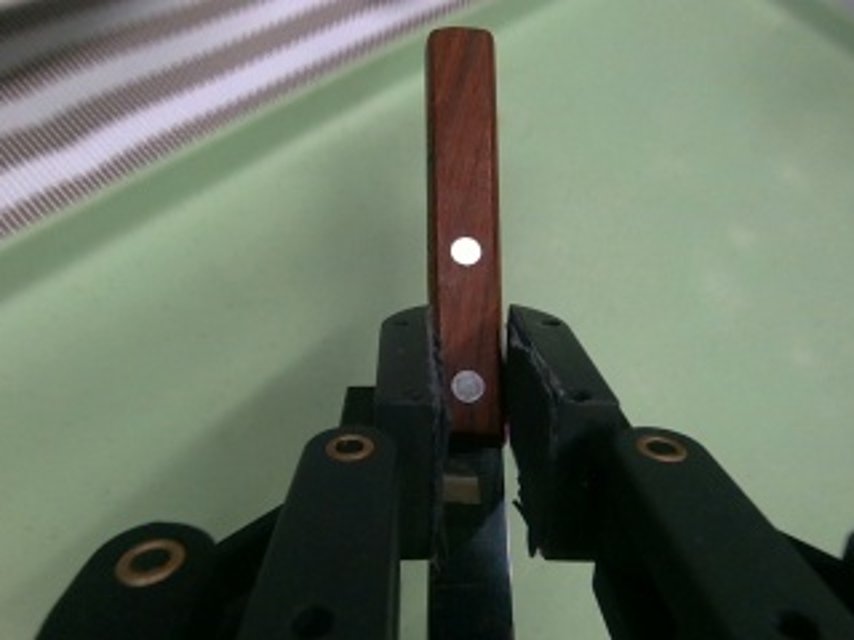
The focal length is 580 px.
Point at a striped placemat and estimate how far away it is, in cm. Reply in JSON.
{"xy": [25, 102], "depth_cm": 16.3}
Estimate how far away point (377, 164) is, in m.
0.178
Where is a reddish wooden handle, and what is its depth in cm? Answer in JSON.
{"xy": [463, 257], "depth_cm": 9.9}
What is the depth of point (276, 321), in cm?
14.7
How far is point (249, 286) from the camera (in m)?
0.150
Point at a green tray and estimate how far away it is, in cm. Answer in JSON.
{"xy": [102, 380], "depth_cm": 13.2}
